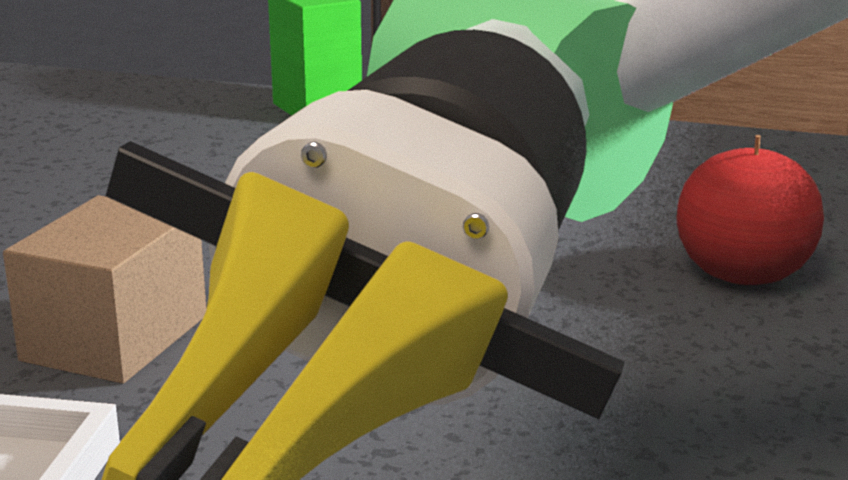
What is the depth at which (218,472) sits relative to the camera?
0.171 meters

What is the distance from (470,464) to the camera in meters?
0.531

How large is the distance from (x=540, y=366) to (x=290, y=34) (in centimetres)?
71.7

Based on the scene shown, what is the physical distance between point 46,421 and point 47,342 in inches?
2.72

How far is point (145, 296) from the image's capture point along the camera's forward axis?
1.958ft

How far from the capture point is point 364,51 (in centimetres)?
391.6

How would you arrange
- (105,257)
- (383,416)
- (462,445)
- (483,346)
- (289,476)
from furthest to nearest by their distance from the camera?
(105,257) > (462,445) > (483,346) > (383,416) > (289,476)

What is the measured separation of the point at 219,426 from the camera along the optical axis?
55.8 centimetres

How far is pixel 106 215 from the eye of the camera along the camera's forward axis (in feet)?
2.053

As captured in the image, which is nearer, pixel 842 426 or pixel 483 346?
pixel 483 346

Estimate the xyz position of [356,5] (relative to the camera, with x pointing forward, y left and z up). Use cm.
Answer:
(91.9, 4.8, 16.8)

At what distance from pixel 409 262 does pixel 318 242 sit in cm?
1.7

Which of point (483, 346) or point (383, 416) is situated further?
point (483, 346)

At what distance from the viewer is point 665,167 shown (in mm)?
857

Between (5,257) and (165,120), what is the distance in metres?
0.372

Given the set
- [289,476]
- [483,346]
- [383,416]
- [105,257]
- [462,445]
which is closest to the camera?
[289,476]

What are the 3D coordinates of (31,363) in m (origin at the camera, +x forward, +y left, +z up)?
(0.608, 0.186, -0.059)

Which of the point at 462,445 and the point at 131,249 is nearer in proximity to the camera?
the point at 462,445

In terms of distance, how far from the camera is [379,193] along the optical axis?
0.245 metres

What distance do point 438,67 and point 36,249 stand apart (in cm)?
35.3

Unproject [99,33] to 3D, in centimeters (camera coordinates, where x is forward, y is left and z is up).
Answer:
(411.2, 104.3, 66.3)

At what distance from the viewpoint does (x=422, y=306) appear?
22.2 centimetres

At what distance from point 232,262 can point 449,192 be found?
0.156 feet
